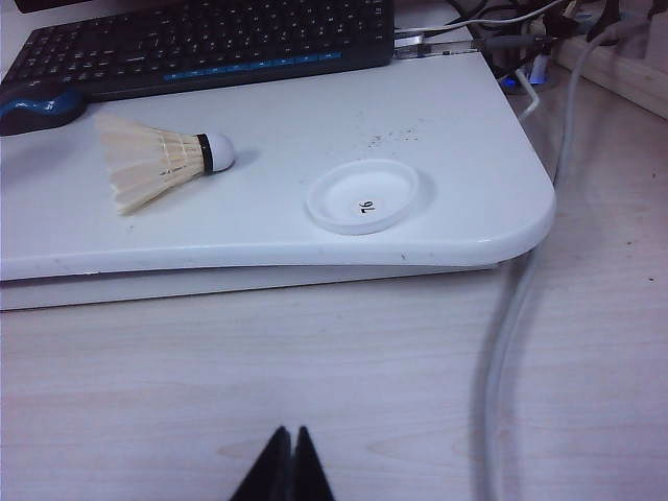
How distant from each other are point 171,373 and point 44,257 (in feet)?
0.373

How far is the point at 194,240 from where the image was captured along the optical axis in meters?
0.289

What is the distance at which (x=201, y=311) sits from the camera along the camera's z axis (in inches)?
12.35

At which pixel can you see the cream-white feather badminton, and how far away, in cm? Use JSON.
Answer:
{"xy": [158, 159], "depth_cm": 32.1}

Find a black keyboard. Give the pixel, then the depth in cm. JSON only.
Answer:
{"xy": [199, 43], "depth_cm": 49.4}

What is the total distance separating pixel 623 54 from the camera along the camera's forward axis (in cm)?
42.7

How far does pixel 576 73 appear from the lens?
432mm

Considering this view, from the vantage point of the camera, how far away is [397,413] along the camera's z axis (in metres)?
0.236

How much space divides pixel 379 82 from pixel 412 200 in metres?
0.191

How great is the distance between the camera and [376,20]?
47.6 cm

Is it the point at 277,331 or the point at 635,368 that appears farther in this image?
the point at 277,331

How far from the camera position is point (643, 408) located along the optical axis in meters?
0.219

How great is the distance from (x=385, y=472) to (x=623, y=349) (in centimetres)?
13.7

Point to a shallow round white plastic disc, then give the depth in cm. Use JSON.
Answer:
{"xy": [364, 194], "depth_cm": 29.4}

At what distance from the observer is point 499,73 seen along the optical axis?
0.465 m

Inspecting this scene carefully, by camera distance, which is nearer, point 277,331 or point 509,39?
point 277,331

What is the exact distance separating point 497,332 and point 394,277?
74mm

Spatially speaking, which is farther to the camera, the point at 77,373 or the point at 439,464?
the point at 77,373

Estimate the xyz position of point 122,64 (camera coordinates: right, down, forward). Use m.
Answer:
(-0.225, -0.192, 0.495)

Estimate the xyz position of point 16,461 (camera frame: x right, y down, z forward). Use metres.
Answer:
(-0.170, 0.112, 0.248)
